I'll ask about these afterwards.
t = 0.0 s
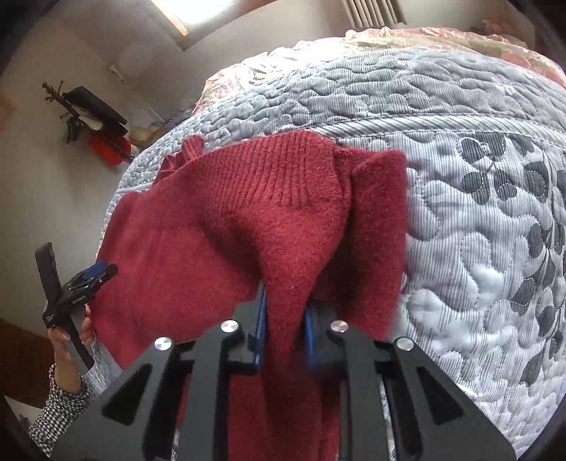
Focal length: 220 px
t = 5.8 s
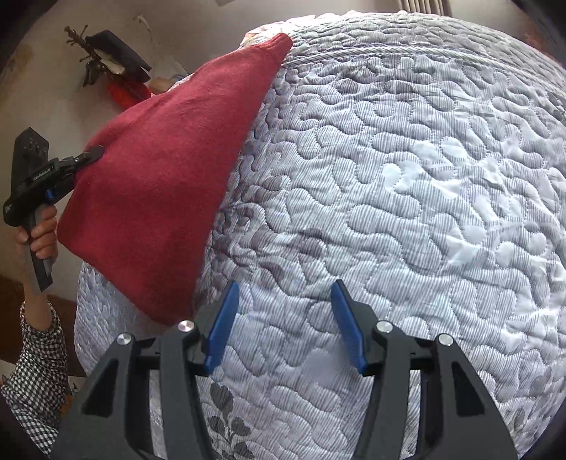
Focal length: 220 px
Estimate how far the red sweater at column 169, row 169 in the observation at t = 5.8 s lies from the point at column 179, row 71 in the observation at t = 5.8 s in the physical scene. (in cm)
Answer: 272.3 cm
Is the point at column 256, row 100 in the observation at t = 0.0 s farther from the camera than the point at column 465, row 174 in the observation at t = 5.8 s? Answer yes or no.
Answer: yes
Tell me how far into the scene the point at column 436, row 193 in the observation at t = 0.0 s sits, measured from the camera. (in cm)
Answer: 10.4 cm
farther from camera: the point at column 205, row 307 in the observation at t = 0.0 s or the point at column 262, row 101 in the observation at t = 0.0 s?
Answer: the point at column 262, row 101 in the observation at t = 0.0 s
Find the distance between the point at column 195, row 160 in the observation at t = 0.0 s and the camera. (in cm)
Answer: 20.0 cm
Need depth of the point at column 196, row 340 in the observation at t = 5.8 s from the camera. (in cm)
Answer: 7.3 cm
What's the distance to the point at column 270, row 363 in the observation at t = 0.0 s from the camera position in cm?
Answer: 9.6 cm
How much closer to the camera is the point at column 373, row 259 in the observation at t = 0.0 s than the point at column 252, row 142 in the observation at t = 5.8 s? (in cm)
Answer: 13.0 cm
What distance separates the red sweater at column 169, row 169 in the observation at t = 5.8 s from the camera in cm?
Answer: 15.9 cm
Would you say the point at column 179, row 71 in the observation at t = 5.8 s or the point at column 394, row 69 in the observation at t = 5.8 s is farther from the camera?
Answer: the point at column 179, row 71 in the observation at t = 5.8 s
